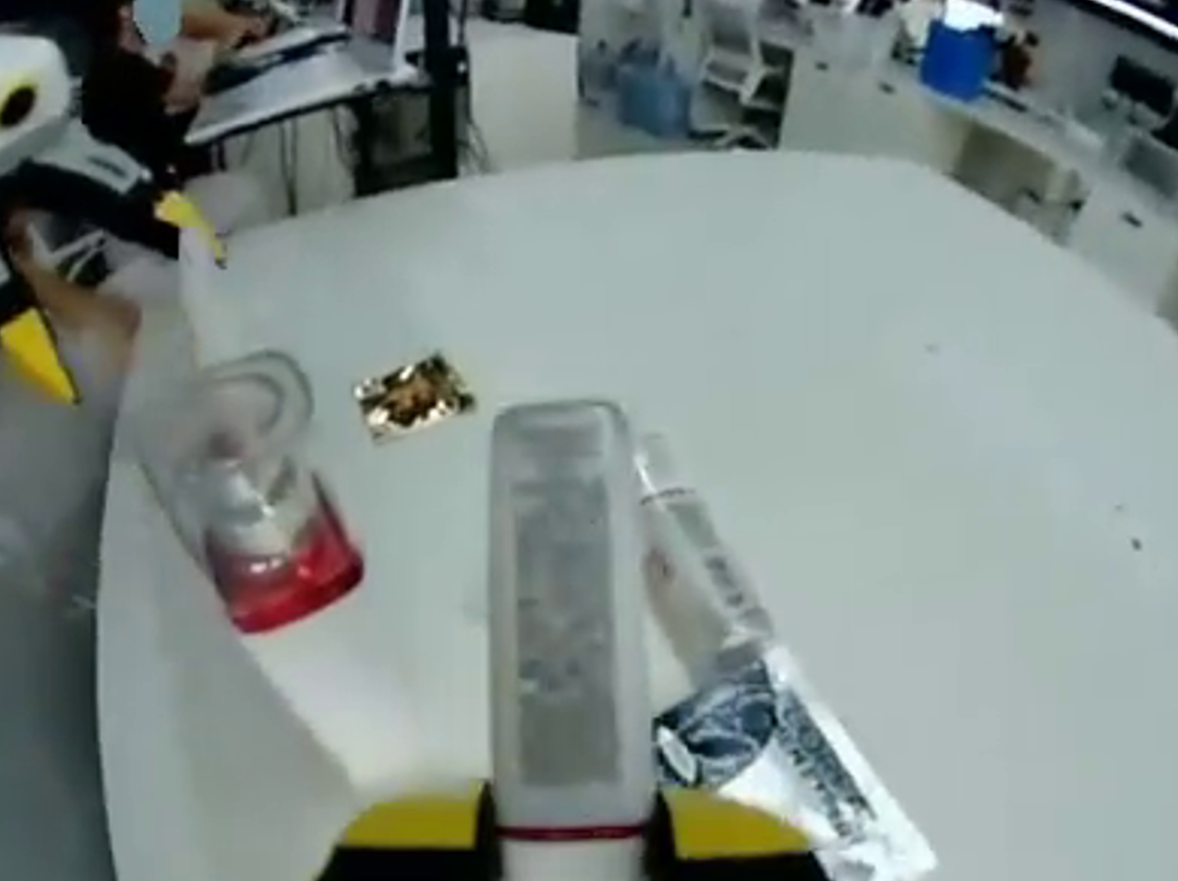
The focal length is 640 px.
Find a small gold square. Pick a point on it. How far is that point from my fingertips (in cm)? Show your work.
Where the fingertips would meet: pixel (637, 768), depth ~ 12.8 cm
Small gold square: pixel (419, 392), depth ~ 38.3 cm
Ahead = object depth - fingertip depth = 38.3 - 12.8 = 25.5 cm
Right of the fingertips ~ -11.4 cm
Down from the fingertips ~ -12.8 cm
Total distance = sqrt(ahead**2 + right**2 + down**2) = sqrt(25.5**2 + (-11.4)**2 + (-12.8)**2) = 30.7 cm
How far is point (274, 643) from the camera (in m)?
0.14
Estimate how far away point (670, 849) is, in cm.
9.0
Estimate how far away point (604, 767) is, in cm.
10.1
